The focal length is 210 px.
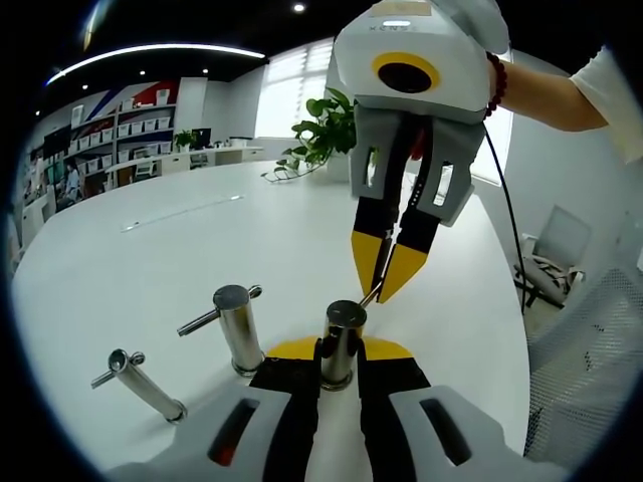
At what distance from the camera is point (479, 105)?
0.064 meters

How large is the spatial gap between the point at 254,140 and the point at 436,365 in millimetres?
4342

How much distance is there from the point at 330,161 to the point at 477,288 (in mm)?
610

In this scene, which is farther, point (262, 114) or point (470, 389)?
point (262, 114)

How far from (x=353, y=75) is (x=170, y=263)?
0.261 meters

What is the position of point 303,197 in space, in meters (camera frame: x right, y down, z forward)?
(-0.077, -0.115, 0.501)

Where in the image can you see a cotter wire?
[213,314]

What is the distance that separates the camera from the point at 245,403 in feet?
0.168

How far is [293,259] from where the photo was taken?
25.1cm

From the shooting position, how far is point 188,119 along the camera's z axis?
331.5 centimetres

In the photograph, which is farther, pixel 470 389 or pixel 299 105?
pixel 299 105

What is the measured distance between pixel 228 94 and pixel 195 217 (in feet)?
18.429

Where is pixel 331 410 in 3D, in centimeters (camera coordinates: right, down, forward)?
(-0.3, 10.2, 10.1)

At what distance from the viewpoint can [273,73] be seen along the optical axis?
2922 mm

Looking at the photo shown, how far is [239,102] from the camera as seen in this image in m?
3.626

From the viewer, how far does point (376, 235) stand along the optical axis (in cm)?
12.7

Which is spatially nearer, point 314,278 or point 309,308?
point 309,308

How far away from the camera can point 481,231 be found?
1.641ft
